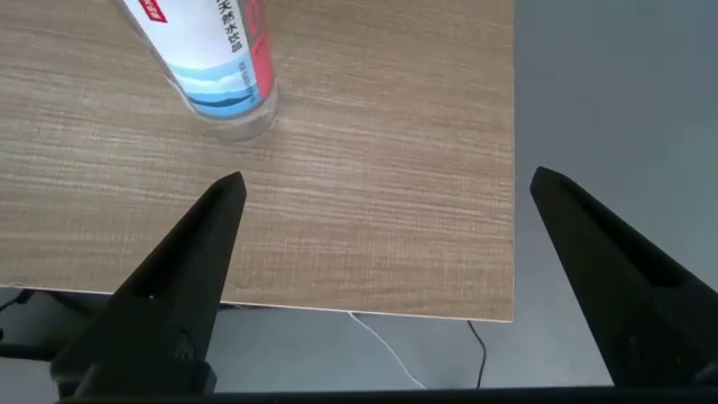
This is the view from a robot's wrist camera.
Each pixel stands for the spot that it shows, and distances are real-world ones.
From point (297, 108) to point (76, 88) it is 14.7cm.
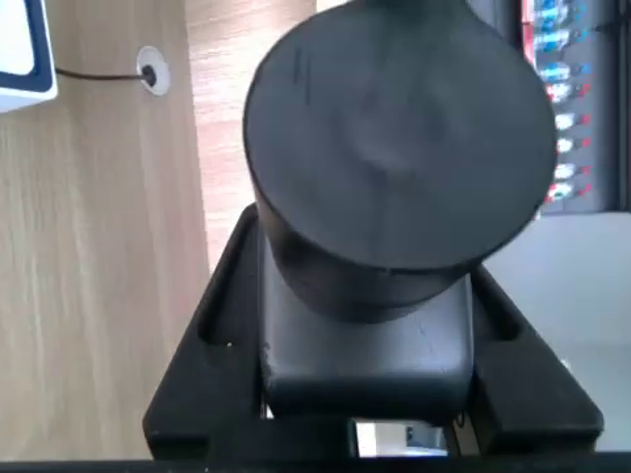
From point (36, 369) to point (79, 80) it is 26.9cm.
